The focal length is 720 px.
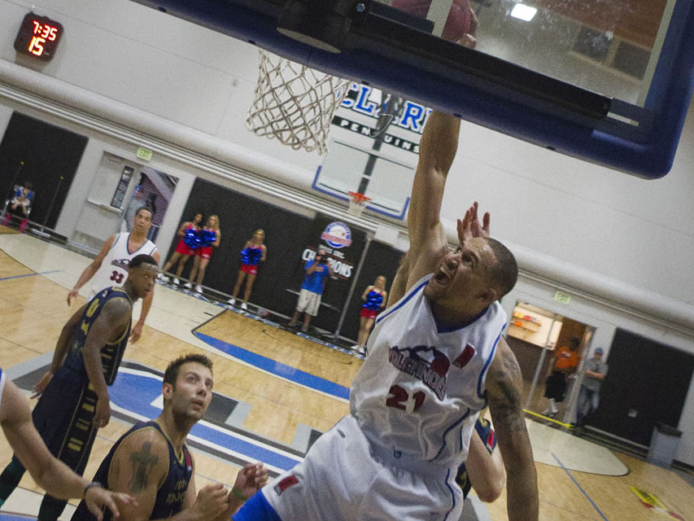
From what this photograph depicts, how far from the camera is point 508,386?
222 centimetres

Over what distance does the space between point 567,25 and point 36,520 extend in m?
3.80

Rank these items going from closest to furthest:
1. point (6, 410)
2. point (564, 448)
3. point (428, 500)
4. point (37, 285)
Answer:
point (428, 500) → point (6, 410) → point (37, 285) → point (564, 448)

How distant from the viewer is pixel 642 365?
16.8m

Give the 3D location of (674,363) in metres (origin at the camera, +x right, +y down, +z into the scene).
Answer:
(7.53, 2.37, 16.81)

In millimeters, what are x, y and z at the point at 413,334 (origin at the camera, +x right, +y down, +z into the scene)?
(205, 230, 2227)

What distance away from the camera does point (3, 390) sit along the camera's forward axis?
2582 mm

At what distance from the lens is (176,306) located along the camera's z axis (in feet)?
44.2

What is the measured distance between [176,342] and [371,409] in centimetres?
847

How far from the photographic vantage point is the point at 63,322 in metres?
8.79

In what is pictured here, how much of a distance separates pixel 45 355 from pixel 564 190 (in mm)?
13047

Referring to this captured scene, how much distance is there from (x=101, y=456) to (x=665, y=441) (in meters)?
14.2

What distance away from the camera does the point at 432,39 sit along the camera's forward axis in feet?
7.64

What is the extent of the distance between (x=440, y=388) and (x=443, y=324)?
21 centimetres

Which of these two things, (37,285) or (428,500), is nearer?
(428,500)

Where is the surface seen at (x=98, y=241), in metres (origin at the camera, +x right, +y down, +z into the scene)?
(-6.17, -0.47, 17.65)

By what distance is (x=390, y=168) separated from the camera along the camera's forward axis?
13703mm

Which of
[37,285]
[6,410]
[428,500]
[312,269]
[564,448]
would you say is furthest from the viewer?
[312,269]

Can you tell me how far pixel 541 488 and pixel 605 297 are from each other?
819 centimetres

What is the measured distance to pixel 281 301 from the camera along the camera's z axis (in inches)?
670

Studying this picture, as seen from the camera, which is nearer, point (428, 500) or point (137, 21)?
point (428, 500)

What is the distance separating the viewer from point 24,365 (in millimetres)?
6707

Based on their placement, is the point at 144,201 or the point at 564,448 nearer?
the point at 564,448
